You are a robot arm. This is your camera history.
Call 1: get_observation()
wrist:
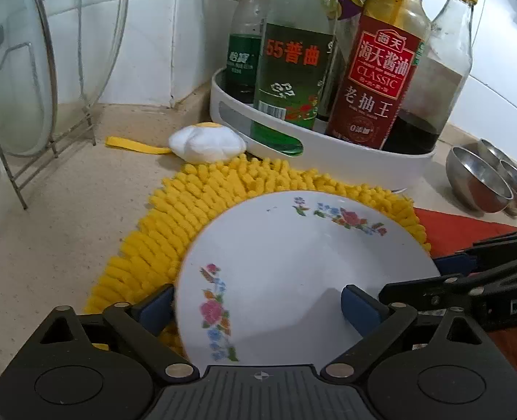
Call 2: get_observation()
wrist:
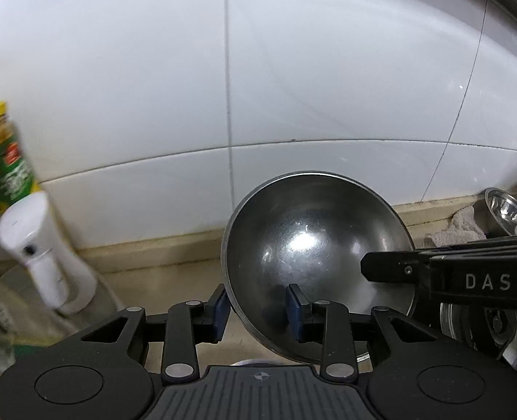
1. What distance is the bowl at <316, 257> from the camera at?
16.8 centimetres
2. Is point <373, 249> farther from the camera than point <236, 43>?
nope
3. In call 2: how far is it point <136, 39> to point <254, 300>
22.9 centimetres
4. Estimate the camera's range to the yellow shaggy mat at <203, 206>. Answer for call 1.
19.6 centimetres
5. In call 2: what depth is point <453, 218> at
43.4 centimetres
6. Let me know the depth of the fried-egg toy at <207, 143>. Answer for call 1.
21.7 centimetres
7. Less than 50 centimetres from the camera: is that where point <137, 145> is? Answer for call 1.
yep
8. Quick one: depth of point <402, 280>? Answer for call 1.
15.3 centimetres
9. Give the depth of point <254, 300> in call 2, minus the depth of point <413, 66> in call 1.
-4.0 centimetres
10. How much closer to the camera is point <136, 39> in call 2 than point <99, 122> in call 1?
8.2 centimetres
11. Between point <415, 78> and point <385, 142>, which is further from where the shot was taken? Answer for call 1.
point <385, 142>
